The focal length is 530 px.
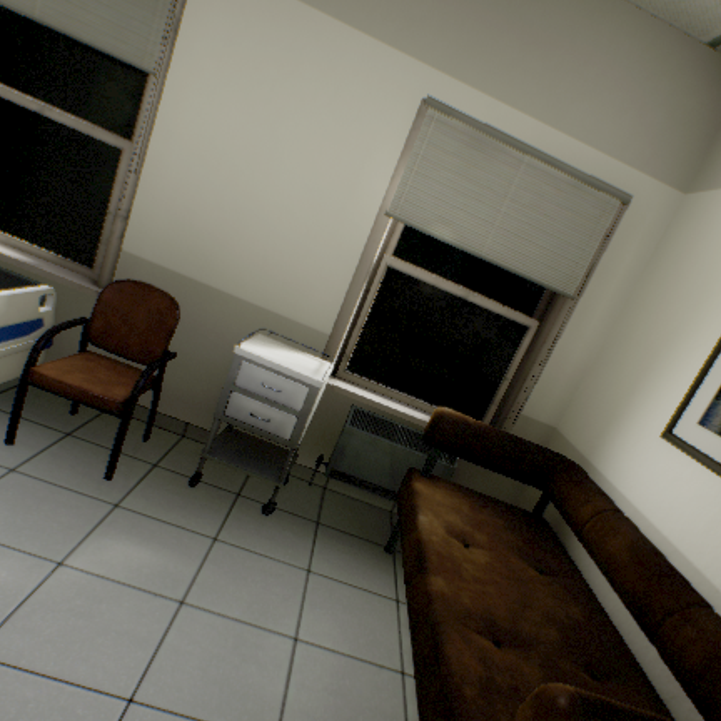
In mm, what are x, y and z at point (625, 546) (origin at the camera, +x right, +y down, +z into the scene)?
(1117, 791, 2127)

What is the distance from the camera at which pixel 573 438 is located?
3.27m

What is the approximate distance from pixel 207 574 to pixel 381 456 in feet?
4.64

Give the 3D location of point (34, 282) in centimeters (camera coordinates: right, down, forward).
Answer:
(-195, -44, 338)

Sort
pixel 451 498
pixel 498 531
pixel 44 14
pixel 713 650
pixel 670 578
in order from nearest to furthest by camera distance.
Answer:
pixel 713 650, pixel 670 578, pixel 498 531, pixel 451 498, pixel 44 14

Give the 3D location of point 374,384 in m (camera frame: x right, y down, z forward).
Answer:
(0.10, 0.18, 3.61)

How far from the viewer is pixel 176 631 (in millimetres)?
2006

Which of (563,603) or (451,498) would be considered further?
(451,498)

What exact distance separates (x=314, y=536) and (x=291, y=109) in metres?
2.42

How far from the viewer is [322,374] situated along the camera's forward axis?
2989 millimetres

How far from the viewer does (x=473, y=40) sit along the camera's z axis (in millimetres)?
3102

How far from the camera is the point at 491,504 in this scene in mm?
2999

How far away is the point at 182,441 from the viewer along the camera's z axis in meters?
3.52

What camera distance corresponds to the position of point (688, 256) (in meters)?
2.90

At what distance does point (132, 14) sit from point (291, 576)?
3.04m

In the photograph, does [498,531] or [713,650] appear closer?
[713,650]

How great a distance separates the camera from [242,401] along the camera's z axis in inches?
114

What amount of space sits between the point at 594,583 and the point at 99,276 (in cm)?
328

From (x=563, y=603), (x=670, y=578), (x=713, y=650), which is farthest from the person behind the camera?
(x=563, y=603)

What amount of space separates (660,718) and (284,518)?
2316mm

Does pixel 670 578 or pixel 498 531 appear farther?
pixel 498 531

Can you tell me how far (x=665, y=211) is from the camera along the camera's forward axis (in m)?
3.25

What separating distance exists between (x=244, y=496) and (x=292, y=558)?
1.89 feet
